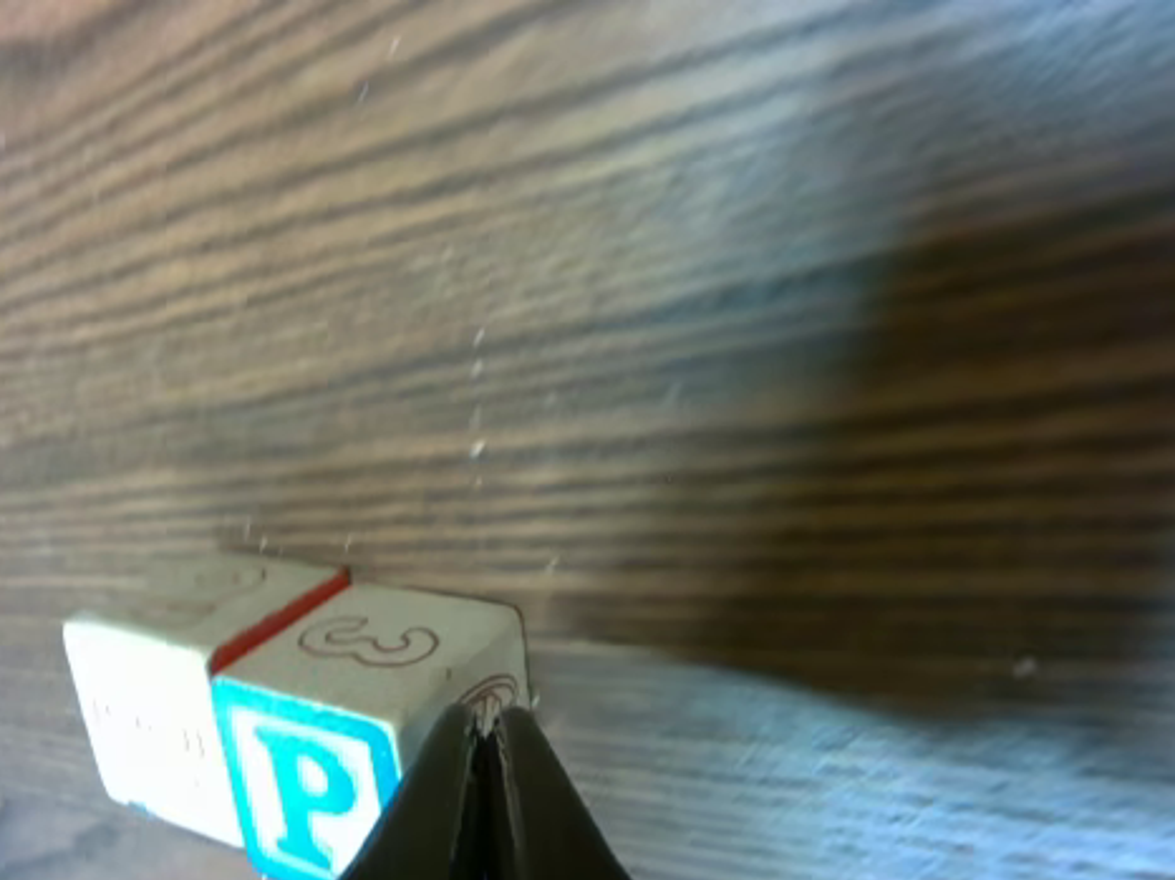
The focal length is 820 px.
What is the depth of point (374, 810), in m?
0.09
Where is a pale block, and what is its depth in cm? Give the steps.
Position in the image: (139, 646)
Opposite edges: (125, 804), (224, 556)
Apparent span = sqrt((224 - 125)^2 + (804 - 556)^2) = 267 px
Actual span: about 3.9 cm
Depth = focal length * actual span / apparent span = 820 * 3.9 / 267 = 12.0 cm
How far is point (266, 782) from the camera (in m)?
0.10
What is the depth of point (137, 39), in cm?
12.0
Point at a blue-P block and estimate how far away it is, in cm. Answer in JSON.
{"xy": [313, 757], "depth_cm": 9.7}
